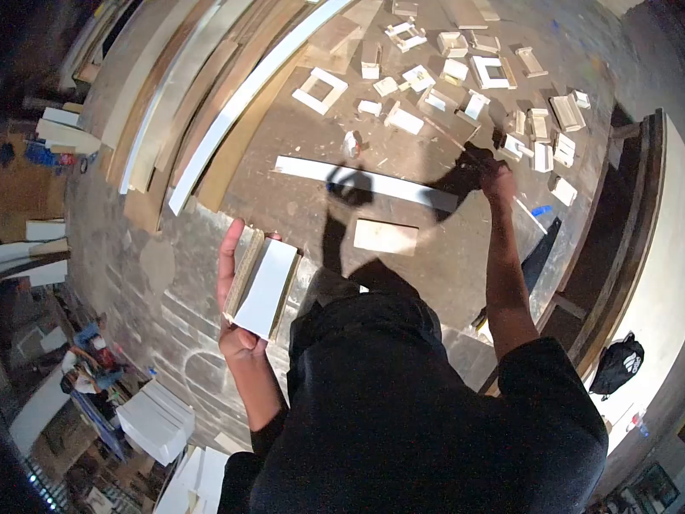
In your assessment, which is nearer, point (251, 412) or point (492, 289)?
point (251, 412)

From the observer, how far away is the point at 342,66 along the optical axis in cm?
58.5

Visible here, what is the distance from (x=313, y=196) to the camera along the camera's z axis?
0.653 meters

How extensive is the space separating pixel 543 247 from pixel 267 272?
2.292 feet

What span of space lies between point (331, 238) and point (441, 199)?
0.957 feet

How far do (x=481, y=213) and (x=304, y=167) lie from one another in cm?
46.2

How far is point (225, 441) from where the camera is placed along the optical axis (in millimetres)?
1699

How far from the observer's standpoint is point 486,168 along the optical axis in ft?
1.876

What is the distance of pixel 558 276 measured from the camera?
575 millimetres

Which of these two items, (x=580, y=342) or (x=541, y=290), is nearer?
(x=541, y=290)

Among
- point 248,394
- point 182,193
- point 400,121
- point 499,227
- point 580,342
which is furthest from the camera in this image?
point 580,342

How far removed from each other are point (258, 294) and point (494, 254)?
0.435 metres

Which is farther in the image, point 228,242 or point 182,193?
point 182,193

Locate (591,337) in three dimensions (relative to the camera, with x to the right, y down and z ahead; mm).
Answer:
(1011, 340, 684)

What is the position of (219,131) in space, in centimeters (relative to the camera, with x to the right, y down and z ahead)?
(-34.8, -34.1, 61.7)

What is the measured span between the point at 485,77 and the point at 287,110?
1.779 feet

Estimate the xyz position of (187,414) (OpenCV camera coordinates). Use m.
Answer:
(-1.046, 1.022, 1.294)

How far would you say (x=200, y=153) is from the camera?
63.6cm

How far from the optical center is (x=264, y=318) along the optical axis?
0.228 metres

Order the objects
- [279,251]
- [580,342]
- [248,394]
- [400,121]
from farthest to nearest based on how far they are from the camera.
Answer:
[580,342] > [400,121] > [248,394] > [279,251]

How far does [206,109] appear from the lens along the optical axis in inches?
24.50

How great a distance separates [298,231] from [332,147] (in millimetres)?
231

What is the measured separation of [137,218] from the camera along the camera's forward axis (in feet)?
2.256
